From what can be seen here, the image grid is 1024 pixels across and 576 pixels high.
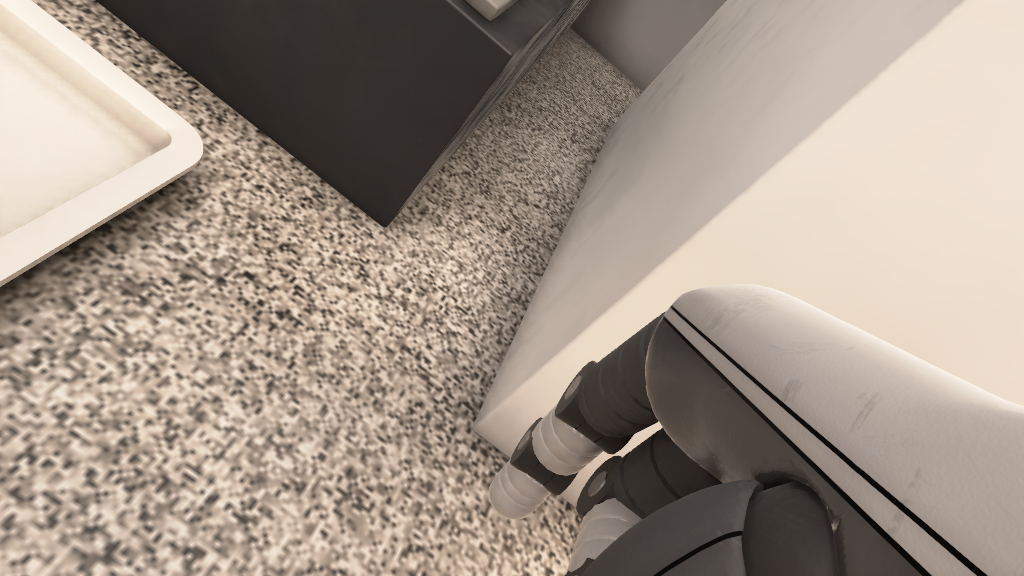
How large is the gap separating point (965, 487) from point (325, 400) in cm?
29.3

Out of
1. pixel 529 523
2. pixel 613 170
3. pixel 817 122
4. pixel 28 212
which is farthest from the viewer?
pixel 613 170

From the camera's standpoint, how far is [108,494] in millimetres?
255

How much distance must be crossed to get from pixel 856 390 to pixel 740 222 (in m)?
0.18

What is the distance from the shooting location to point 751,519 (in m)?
0.10

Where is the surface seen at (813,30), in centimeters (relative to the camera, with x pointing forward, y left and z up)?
(33.6, -14.5, 12.4)

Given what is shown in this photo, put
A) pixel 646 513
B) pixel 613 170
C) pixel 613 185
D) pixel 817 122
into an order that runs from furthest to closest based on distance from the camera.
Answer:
pixel 613 170 → pixel 613 185 → pixel 817 122 → pixel 646 513

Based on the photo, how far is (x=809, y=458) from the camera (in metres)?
0.10

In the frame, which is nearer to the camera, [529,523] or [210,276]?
[210,276]

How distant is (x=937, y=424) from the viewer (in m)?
0.09

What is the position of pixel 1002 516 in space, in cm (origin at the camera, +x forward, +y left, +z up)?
(7.5, -5.3, -2.4)

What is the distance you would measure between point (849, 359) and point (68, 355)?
283mm

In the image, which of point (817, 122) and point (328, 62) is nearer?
point (817, 122)

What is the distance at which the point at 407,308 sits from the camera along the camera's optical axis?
0.41 meters

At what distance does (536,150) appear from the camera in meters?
0.62

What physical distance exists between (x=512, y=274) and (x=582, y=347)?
0.17 meters

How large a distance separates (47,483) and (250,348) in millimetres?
100

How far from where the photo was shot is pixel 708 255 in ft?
0.93

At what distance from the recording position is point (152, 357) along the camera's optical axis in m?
0.30

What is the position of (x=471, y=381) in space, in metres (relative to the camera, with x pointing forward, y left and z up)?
(0.400, 0.023, -0.053)

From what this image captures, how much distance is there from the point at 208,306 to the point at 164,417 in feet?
0.20

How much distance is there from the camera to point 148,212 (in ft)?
1.11

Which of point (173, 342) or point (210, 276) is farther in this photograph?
point (210, 276)
